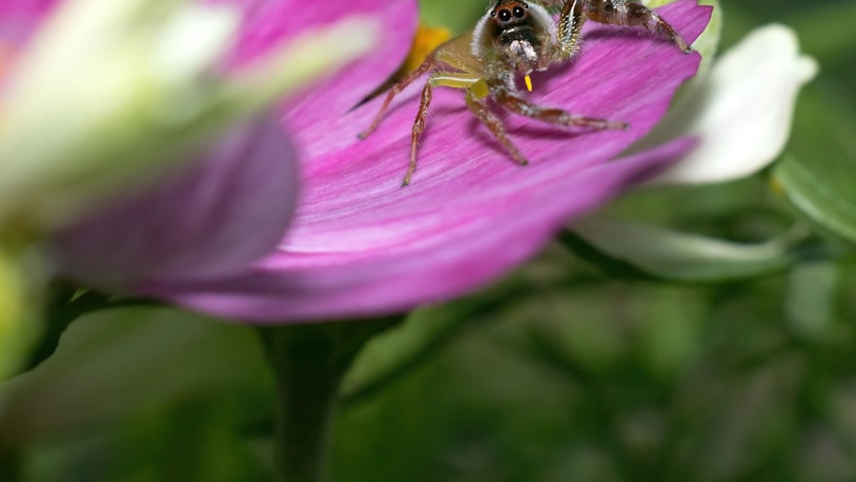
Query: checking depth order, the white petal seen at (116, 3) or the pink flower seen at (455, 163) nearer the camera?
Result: white petal
